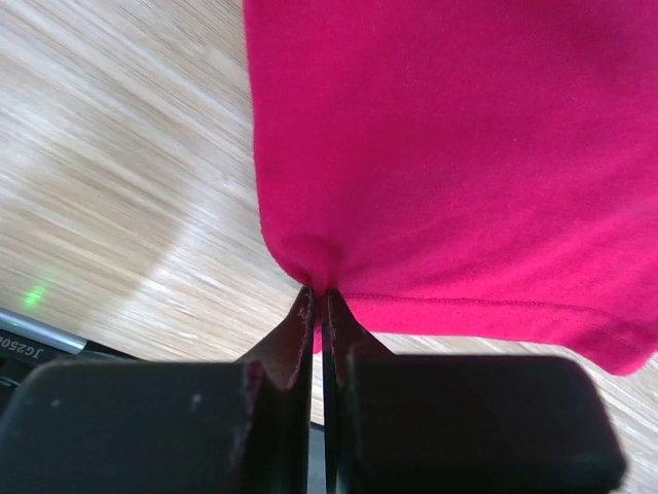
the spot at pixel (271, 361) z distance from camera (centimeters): 8.3
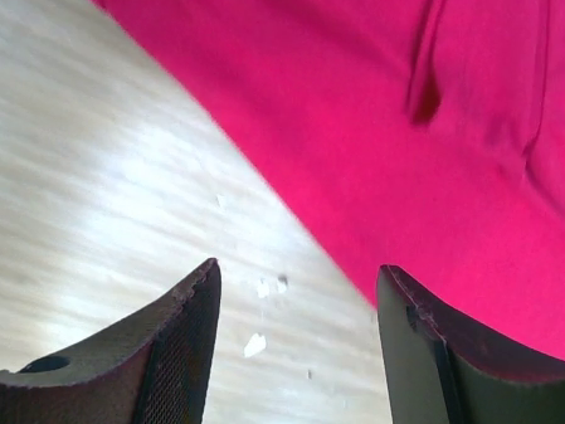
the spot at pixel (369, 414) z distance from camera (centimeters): 34.7
